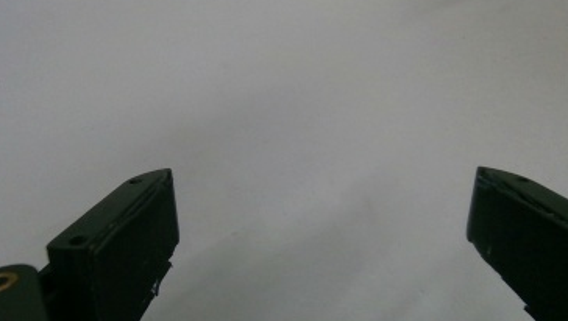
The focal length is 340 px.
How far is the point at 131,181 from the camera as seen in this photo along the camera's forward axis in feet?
0.273

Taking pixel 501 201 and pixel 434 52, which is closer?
pixel 501 201

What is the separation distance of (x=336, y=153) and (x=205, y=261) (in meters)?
0.075

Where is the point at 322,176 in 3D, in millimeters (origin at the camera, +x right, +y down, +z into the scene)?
(17, 7, 151)

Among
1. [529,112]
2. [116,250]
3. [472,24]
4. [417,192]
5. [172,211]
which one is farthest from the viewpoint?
[472,24]

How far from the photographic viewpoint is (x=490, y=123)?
175 mm

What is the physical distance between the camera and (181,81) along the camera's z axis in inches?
7.04

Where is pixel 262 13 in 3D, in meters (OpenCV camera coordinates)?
(-0.013, -0.095, 0.218)

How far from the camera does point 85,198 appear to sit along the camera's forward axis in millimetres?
138

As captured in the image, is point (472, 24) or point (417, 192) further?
point (472, 24)

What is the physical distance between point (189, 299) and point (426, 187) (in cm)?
10.8

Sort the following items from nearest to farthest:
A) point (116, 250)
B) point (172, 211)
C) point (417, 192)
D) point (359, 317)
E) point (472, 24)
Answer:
point (116, 250), point (172, 211), point (359, 317), point (417, 192), point (472, 24)

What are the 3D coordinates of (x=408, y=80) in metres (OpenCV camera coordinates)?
(0.070, -0.045, 0.190)

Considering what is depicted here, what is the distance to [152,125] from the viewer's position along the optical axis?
161 mm

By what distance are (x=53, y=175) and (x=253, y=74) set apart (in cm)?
10.6

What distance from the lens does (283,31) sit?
0.208 metres

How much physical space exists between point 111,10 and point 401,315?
0.751 feet

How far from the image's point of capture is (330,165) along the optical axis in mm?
154

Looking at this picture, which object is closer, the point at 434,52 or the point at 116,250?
the point at 116,250

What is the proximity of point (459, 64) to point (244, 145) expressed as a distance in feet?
0.459

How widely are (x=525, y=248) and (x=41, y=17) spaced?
10.15 inches

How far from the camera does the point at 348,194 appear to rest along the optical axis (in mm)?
146

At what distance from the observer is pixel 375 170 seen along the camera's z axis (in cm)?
15.4
